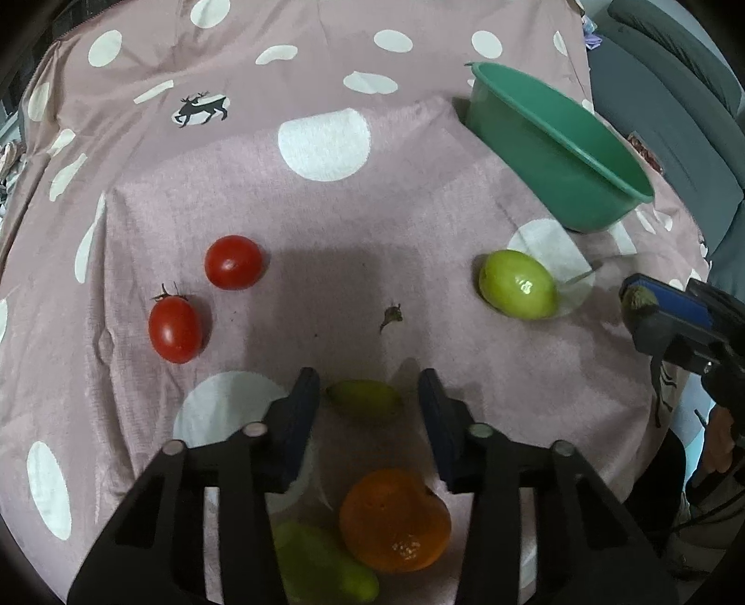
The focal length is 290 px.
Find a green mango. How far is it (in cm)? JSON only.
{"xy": [373, 402], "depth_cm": 11.3}
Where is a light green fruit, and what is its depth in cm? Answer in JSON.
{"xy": [516, 284], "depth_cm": 13.3}
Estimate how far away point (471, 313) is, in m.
0.150
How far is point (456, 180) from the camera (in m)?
0.174
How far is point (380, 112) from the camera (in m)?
0.185
